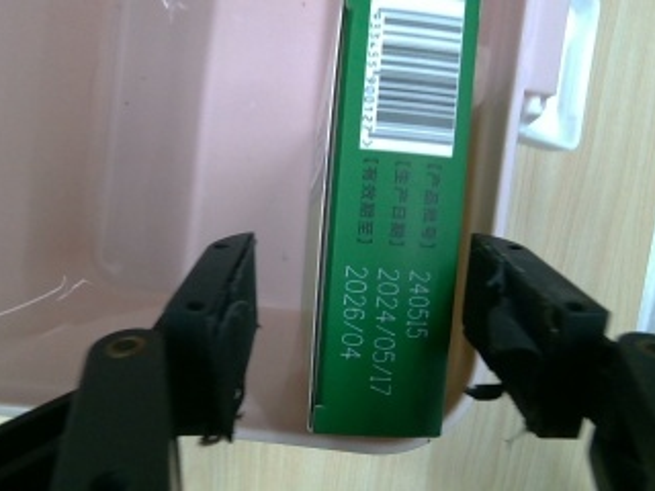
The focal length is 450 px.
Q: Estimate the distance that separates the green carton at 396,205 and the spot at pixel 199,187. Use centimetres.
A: 15.9
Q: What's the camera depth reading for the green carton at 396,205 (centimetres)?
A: 9.1
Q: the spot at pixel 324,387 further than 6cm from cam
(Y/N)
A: Y
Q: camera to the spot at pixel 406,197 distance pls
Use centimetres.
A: 9.1
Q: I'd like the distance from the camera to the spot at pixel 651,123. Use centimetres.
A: 24.6
